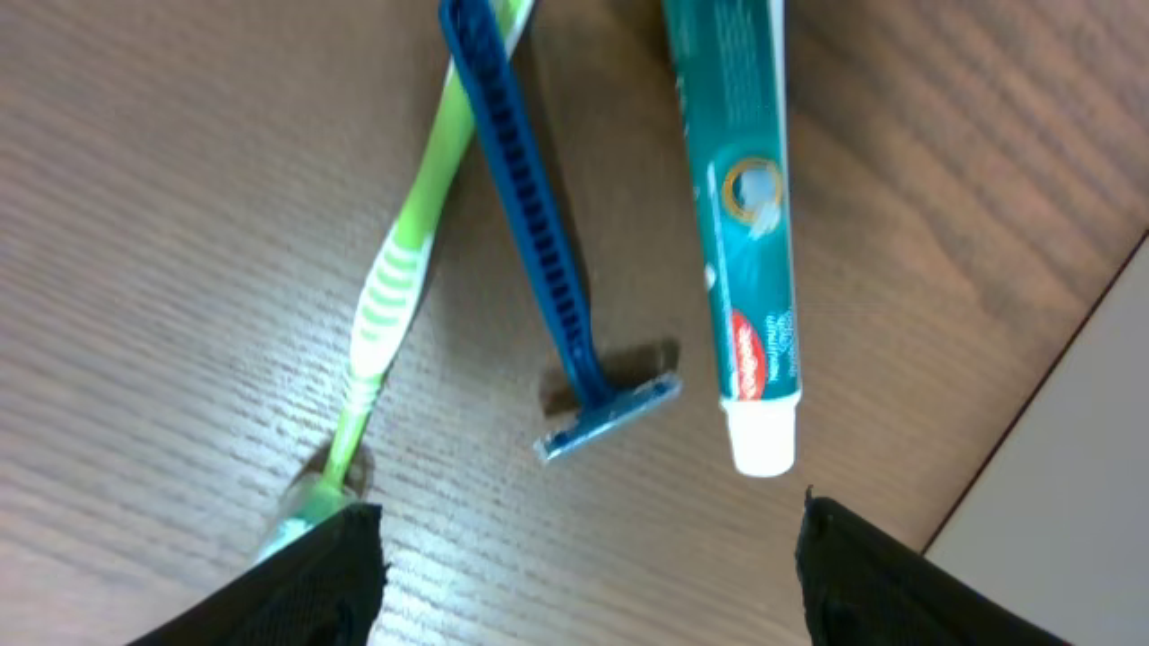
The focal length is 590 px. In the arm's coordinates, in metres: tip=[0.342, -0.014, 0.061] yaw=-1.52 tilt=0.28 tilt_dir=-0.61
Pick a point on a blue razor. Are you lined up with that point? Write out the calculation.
Blue razor: pixel (613, 406)
Spot straight below the gripper: (531, 383)
Gap right in the image ≈ 0.022 m
Gap up in the image ≈ -0.005 m
Image right, in the arm's axes = (cos(yaw), sin(yaw)) = (cos(-1.52), sin(-1.52)) = (0.051, -0.999)
Image up, in the arm's axes = (-sin(yaw), cos(yaw)) = (0.999, 0.051)
Move = gap right × image right + gap up × image up = 0.022 × (0.051, -0.999) + (-0.005) × (0.999, 0.051) = (-0.004, -0.022) m
Target = tip + move = (0.342, -0.014) + (-0.004, -0.022) = (0.338, -0.036) m
Distance to move = √((-0.004)² + (-0.022)²) = 0.022 m
Lined up (within 0.02 m)? 0.022 ≥ 0.02, so no
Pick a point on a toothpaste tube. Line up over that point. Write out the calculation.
Toothpaste tube: pixel (724, 29)
Spot straight below the gripper: (531, 383)
Gap right in the image ≈ 0.046 m
Gap up in the image ≈ 0.092 m
Image right, in the arm's axes = (cos(yaw), sin(yaw)) = (cos(-1.52), sin(-1.52)) = (0.051, -0.999)
Image up, in the arm's axes = (-sin(yaw), cos(yaw)) = (0.999, 0.051)
Move = gap right × image right + gap up × image up = 0.046 × (0.051, -0.999) + 0.092 × (0.999, 0.051) = (0.094, -0.041) m
Target = tip + move = (0.342, -0.014) + (0.094, -0.041) = (0.436, -0.055) m
Distance to move = √(0.094² + (-0.041)²) = 0.103 m
Lined up already (within 0.02 m)? 0.103 ≥ 0.02, so no
